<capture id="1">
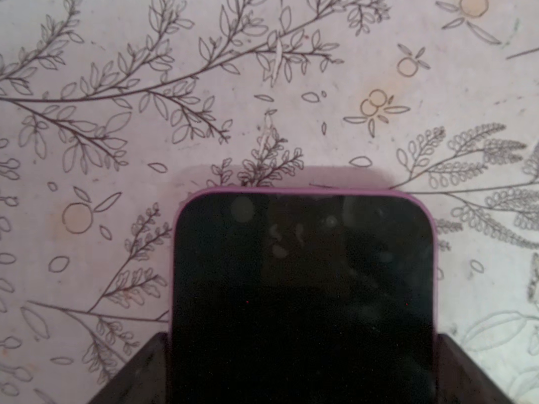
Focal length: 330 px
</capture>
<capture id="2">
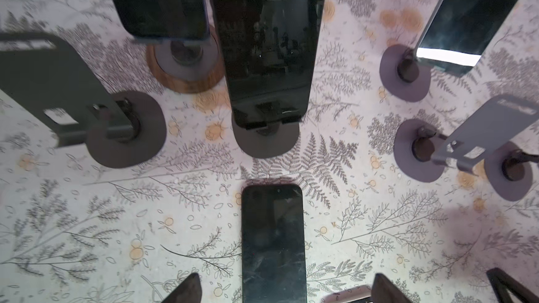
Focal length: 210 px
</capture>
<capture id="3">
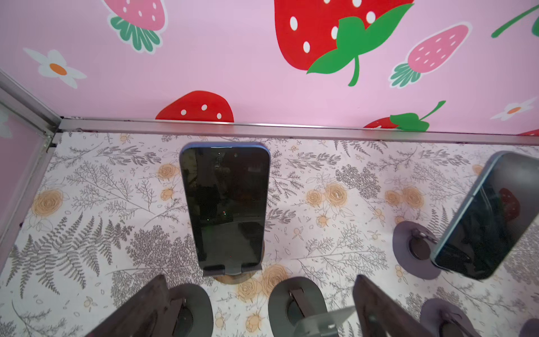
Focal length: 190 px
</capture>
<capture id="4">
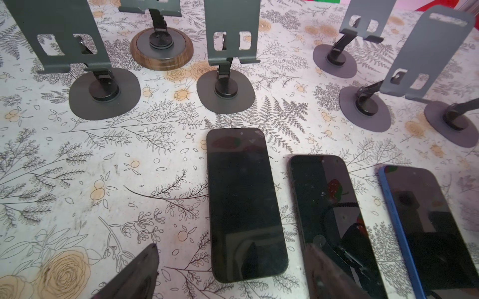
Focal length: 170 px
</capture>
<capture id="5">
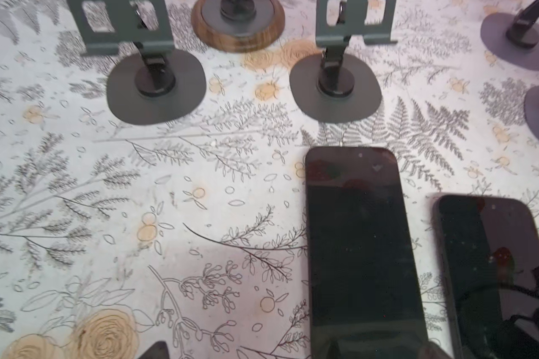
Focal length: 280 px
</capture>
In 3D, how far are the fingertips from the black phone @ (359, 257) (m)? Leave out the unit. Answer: 0.106
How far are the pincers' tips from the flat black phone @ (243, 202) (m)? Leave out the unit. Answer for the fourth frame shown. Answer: 0.081
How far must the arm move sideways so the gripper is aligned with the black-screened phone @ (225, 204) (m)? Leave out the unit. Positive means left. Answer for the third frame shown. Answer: +0.032
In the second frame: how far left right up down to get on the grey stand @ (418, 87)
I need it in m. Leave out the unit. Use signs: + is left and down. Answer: [-0.198, -0.047]
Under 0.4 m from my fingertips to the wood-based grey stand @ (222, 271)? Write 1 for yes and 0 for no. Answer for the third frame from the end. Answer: 1
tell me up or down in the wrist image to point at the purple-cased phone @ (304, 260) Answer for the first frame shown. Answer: up
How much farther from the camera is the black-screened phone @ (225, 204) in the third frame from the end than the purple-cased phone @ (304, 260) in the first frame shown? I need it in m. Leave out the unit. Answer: 0.081
